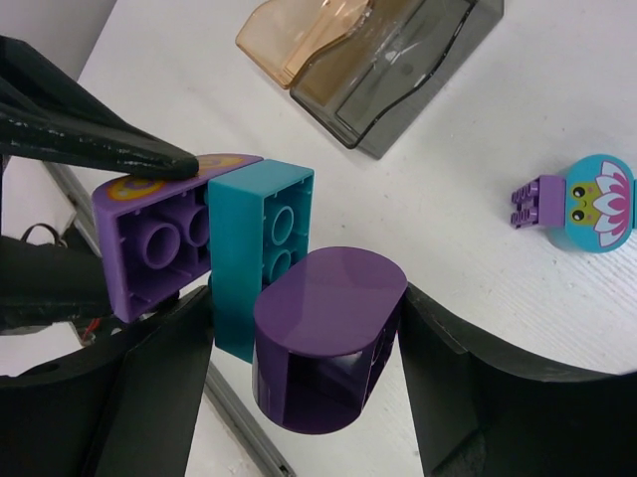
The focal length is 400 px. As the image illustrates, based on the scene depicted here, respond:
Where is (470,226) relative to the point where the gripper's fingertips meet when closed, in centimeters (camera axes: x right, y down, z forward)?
(12.6, -3.2, 16.8)

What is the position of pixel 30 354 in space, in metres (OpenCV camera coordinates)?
(-0.446, 0.174, 0.597)

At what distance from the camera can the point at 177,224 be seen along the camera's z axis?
113 mm

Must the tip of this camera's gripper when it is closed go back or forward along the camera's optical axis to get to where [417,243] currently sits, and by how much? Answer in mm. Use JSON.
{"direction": "forward", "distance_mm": 187}

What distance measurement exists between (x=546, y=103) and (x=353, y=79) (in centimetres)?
16.3

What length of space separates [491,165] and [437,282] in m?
0.104

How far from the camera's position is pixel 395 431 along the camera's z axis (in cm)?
34.0

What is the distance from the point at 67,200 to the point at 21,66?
51.7cm

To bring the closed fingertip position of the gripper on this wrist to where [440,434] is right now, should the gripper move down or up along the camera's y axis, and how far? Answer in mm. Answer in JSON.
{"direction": "down", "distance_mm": 28}

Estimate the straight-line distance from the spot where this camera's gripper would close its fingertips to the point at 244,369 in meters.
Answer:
0.300

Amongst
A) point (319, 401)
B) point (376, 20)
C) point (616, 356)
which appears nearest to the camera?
point (319, 401)

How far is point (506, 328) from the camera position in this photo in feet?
0.995

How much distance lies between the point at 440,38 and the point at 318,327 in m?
0.313

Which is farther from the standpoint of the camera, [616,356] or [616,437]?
[616,356]

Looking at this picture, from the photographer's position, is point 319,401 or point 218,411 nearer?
point 319,401

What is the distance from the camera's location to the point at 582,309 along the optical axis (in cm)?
28.1

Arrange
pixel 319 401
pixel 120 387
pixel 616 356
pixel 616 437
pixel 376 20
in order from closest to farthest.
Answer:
pixel 616 437 → pixel 120 387 → pixel 319 401 → pixel 616 356 → pixel 376 20

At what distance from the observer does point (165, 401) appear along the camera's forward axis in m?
0.101

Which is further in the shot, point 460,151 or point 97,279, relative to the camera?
point 460,151

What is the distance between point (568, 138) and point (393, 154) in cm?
13.3

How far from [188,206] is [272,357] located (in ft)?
0.164

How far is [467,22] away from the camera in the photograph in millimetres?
320

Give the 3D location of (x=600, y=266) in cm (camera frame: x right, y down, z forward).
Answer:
(19.9, 1.8, 27.6)

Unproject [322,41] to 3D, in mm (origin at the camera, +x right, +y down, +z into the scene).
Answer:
(3, -195, 381)

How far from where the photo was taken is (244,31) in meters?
0.345

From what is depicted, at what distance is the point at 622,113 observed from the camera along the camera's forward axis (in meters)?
0.273

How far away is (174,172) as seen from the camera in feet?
0.358
